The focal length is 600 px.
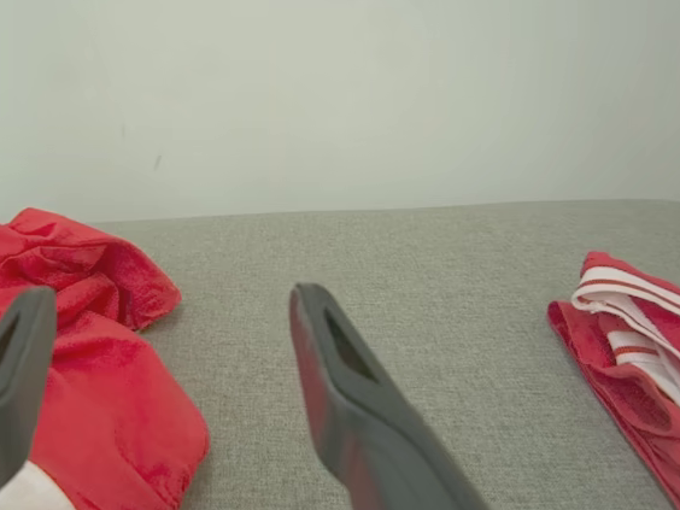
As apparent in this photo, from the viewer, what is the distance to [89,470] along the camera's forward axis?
0.18 meters

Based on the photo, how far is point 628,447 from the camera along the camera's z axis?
264 mm

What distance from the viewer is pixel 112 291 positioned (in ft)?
0.93

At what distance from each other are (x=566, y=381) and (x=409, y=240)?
0.507 feet

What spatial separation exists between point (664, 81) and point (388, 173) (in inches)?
10.00

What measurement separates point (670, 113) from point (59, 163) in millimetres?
600

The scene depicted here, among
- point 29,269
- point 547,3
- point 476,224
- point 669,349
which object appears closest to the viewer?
point 29,269

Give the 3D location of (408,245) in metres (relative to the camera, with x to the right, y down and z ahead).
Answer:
(0.043, -0.007, 0.414)

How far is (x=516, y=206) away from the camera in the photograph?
49.7cm

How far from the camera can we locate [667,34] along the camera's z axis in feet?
1.97

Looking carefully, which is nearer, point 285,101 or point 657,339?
point 657,339

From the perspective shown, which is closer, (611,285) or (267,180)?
(611,285)

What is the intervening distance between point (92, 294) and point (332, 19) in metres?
0.39

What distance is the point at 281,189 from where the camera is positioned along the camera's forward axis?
0.62 metres

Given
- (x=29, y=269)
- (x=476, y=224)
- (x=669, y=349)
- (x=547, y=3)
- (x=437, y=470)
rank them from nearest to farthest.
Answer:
(x=437, y=470) → (x=29, y=269) → (x=669, y=349) → (x=476, y=224) → (x=547, y=3)

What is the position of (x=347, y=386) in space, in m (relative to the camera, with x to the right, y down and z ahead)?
(0.001, 0.019, 0.087)

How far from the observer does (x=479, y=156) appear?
631mm

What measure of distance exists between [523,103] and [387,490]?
58.9cm

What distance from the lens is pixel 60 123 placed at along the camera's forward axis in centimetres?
56.9

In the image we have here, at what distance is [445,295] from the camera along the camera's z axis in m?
0.35

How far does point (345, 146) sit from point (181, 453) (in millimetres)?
453

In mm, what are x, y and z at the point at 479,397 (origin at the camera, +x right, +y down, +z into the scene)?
(61, 64, 281)

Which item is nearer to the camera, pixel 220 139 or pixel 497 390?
pixel 497 390
